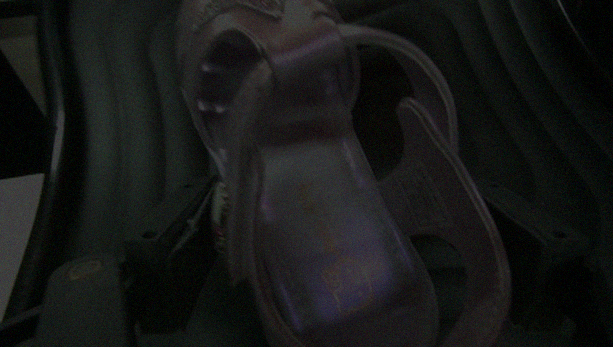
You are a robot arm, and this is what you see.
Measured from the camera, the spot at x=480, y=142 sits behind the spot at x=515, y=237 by 7.7 centimetres.
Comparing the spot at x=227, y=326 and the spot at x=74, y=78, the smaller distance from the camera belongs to the spot at x=227, y=326.
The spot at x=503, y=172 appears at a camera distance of 14.2 centimetres.
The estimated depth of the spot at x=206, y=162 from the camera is 13.7 centimetres.
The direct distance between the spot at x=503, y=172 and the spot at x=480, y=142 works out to 1.7 centimetres.
